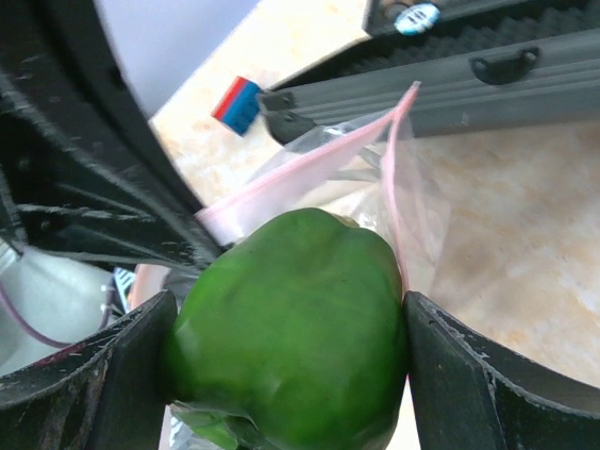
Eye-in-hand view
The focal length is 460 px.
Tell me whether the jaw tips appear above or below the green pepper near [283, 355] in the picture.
In the picture, the jaw tips are above the green pepper near [283, 355].
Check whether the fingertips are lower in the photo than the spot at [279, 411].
No.
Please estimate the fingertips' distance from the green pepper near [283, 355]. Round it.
The green pepper near [283, 355] is 4 cm away.
